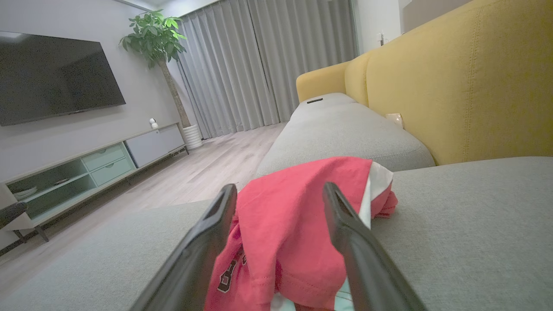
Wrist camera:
Range to the TV @ (56, 73) in m? Leave out the unit.
1.87

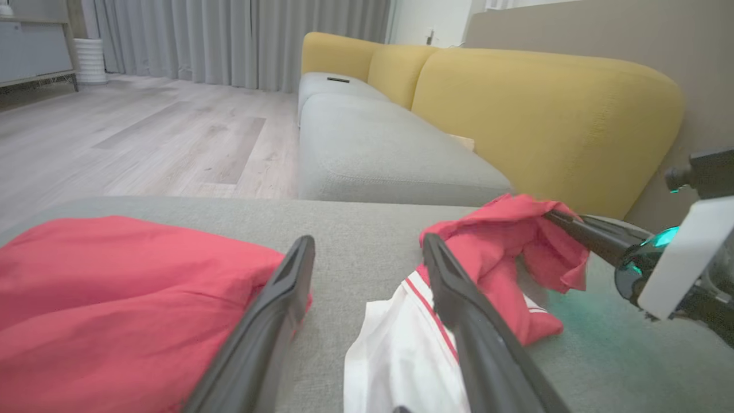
Range to the sofa @ (545, 115) in m? Leave out the unit.
0.73

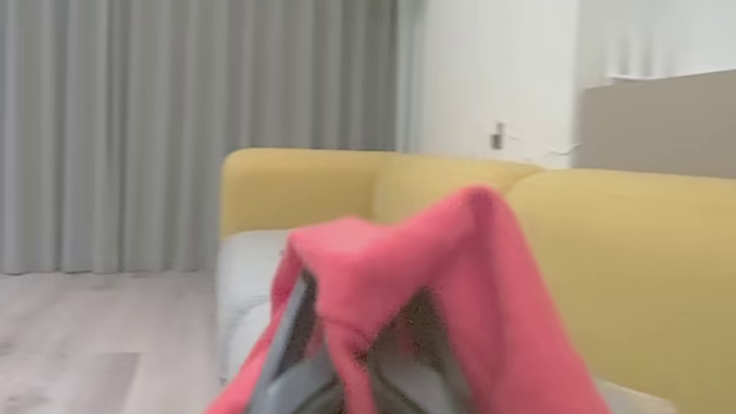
Range to point (5, 240) in m? Leave out the unit.
3.41

